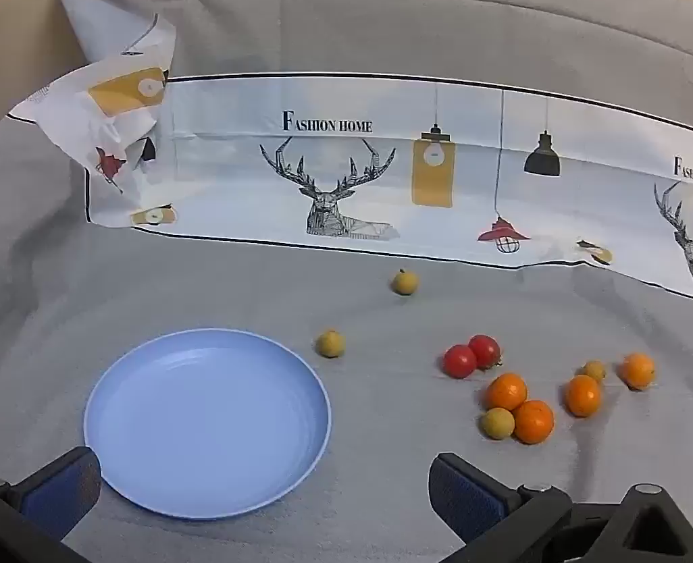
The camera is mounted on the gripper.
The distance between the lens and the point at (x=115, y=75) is 60.1 cm.
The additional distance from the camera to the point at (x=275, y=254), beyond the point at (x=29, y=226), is 16.3 cm.
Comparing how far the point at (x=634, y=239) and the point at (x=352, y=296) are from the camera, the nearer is the point at (x=352, y=296).
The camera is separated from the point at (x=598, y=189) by 69.3 cm.
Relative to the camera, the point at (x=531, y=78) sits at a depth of 64.9 cm.
